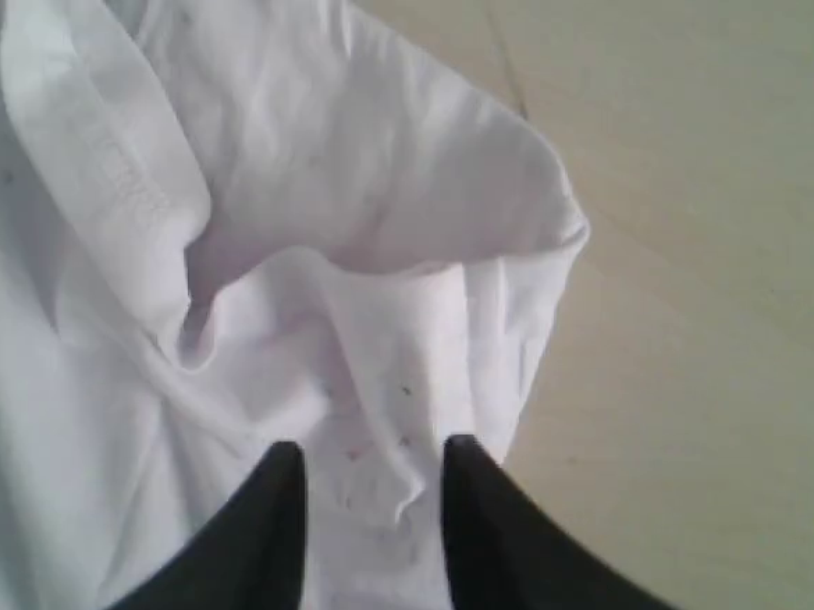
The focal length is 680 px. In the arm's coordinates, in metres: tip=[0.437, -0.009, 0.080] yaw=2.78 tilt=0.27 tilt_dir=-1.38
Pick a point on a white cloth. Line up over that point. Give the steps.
White cloth: pixel (299, 237)
Spot straight below the gripper: (408, 397)
Error right in the image ≈ -0.032 m
Error up in the image ≈ 0.042 m
Image right, in the arm's axes = (cos(yaw), sin(yaw)) = (cos(2.78), sin(2.78)) = (-0.935, 0.354)
Image up, in the arm's axes = (-sin(yaw), cos(yaw)) = (-0.354, -0.935)
Move = error right · image right + error up · image up = -0.032 · (-0.935, 0.354) + 0.042 · (-0.354, -0.935) = (0.015, -0.051) m
Goal = tip + move = (0.437, -0.009) + (0.015, -0.051) = (0.452, -0.060) m
Length of the move = √(0.015² + (-0.051)²) = 0.053 m
Lined up to begin with (within 0.02 m)? 0.053 ≥ 0.02, so no
